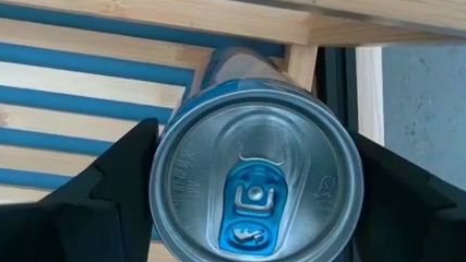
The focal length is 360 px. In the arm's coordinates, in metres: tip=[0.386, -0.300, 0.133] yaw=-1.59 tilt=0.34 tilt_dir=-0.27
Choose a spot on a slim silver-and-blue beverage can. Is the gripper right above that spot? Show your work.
Slim silver-and-blue beverage can: at (257, 177)
Spot straight below the gripper: (254, 145)
Gap right in the picture ≈ -0.003 m
Gap up in the picture ≈ -0.004 m
Picture right, in the arm's axes = (cos(yaw), sin(yaw)) = (cos(-1.59), sin(-1.59)) = (-0.019, -1.000)
Picture up, in the arm's axes = (-sin(yaw), cos(yaw)) = (1.000, -0.019)
Move = gap right · picture right + gap up · picture up = -0.003 · (-0.019, -1.000) + (-0.004) · (1.000, -0.019) = (-0.004, 0.003) m
Target = tip + move = (0.386, -0.300) + (-0.004, 0.003) = (0.382, -0.297) m
Length of the move = √((-0.004)² + 0.003²) = 0.005 m
Lined up (within 0.02 m)? 0.005 < 0.02, so yes
